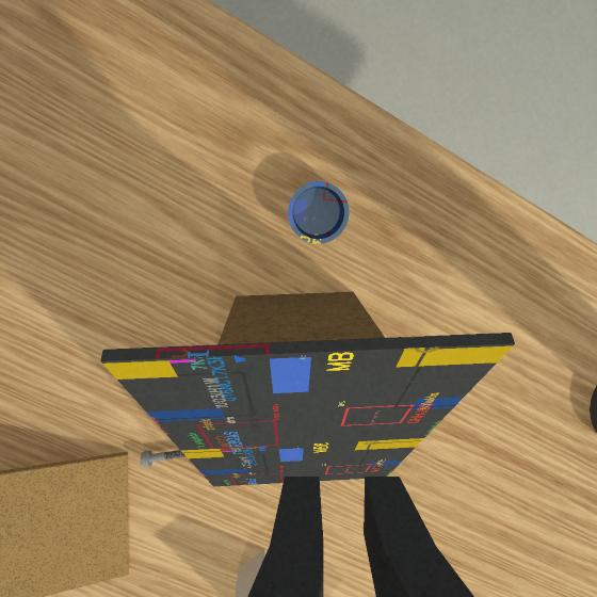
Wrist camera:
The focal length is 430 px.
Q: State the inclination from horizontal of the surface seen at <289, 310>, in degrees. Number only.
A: 90
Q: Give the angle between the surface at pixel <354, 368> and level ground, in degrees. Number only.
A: 43
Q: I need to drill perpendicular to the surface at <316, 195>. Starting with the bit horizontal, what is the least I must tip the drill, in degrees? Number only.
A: 90
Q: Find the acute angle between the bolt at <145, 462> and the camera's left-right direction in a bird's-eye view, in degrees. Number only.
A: 8
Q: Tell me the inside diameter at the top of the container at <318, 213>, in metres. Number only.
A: 0.034
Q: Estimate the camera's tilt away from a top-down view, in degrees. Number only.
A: 15
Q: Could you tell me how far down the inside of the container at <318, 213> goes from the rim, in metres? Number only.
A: 0.014
